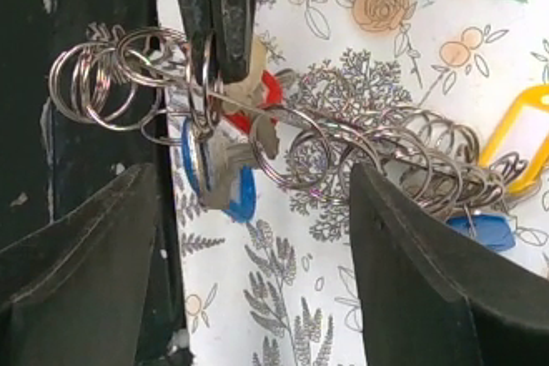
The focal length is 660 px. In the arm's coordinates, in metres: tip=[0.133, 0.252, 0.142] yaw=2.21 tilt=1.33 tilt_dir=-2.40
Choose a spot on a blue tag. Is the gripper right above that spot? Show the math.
Blue tag: pixel (491, 230)
Where the gripper would land: (380, 274)
Gap right in the image ≈ 0.045 m
Gap up in the image ≈ 0.012 m
Image right, in the arm's axes = (cos(yaw), sin(yaw)) = (cos(2.21), sin(2.21)) = (-0.597, 0.803)
Image up, in the arm's axes = (-sin(yaw), cos(yaw)) = (-0.803, -0.597)
Move = gap right × image right + gap up × image up = 0.045 × (-0.597, 0.803) + 0.012 × (-0.803, -0.597) = (-0.037, 0.029) m
Target = tip + move = (0.133, 0.252) + (-0.037, 0.029) = (0.096, 0.281) m
Length of the move = √((-0.037)² + 0.029²) = 0.047 m
Lined up (within 0.02 m)? 0.047 ≥ 0.02, so no
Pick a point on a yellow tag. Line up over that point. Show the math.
Yellow tag: pixel (539, 115)
Where the gripper would land: (380, 274)
Gap right in the image ≈ 0.068 m
Gap up in the image ≈ 0.055 m
Image right, in the arm's axes = (cos(yaw), sin(yaw)) = (cos(2.21), sin(2.21)) = (-0.597, 0.803)
Image up, in the arm's axes = (-sin(yaw), cos(yaw)) = (-0.803, -0.597)
Move = gap right × image right + gap up × image up = 0.068 × (-0.597, 0.803) + 0.055 × (-0.803, -0.597) = (-0.085, 0.022) m
Target = tip + move = (0.133, 0.252) + (-0.085, 0.022) = (0.048, 0.274) m
Length of the move = √((-0.085)² + 0.022²) = 0.088 m
Lined up already (within 0.02 m)? 0.088 ≥ 0.02, so no
